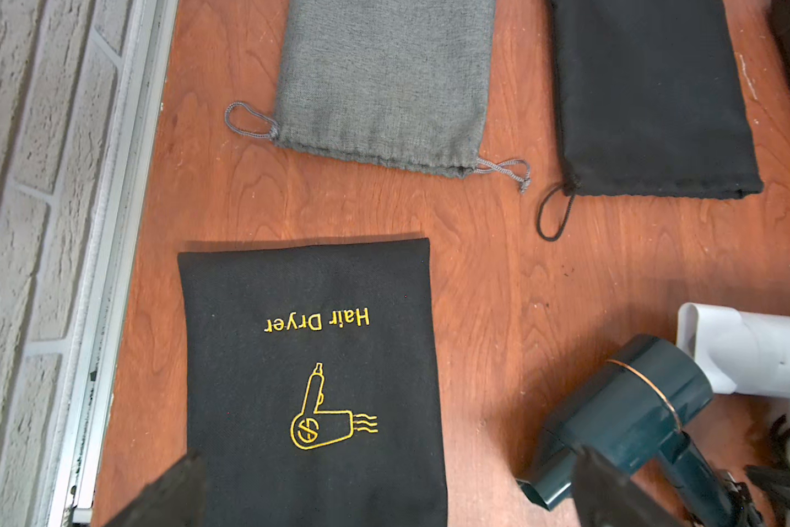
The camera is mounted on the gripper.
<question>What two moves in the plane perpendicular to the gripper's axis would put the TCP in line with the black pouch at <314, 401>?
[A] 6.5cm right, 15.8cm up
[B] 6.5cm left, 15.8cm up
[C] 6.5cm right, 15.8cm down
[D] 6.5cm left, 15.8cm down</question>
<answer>[D] 6.5cm left, 15.8cm down</answer>
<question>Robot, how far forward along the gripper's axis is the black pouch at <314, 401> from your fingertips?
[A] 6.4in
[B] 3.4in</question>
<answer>[A] 6.4in</answer>
